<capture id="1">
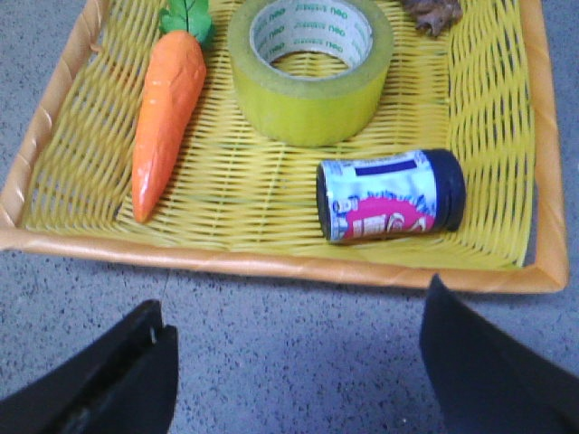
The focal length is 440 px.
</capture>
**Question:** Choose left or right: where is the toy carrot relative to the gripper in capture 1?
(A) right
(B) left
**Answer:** B

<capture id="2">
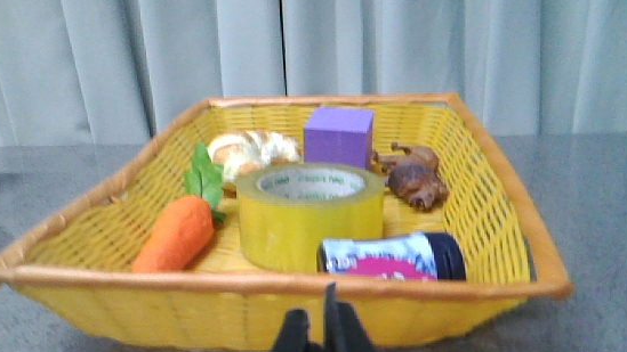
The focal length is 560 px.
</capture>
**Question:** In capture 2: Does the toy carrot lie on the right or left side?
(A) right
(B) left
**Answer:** B

